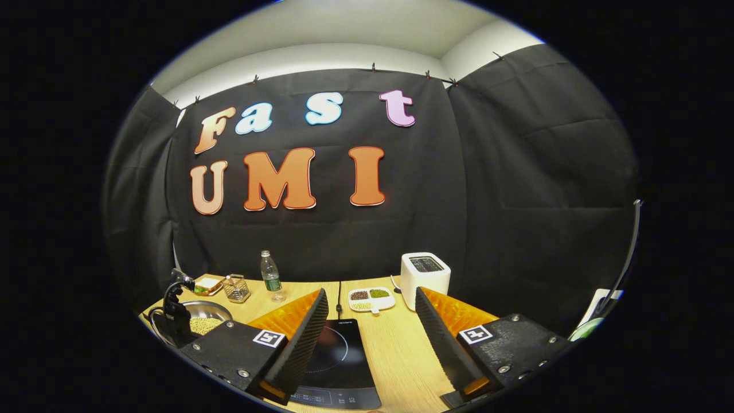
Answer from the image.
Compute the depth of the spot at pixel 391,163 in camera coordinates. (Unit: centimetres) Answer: Roughly 82.3 centimetres
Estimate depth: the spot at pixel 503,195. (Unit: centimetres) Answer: Roughly 67.2 centimetres
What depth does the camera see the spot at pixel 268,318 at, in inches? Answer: Roughly 3.3 inches
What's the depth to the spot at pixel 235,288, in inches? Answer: Roughly 18.6 inches
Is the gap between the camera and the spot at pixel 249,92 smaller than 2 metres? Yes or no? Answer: Yes
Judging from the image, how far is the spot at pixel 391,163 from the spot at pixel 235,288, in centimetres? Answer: Roughly 88.4 centimetres
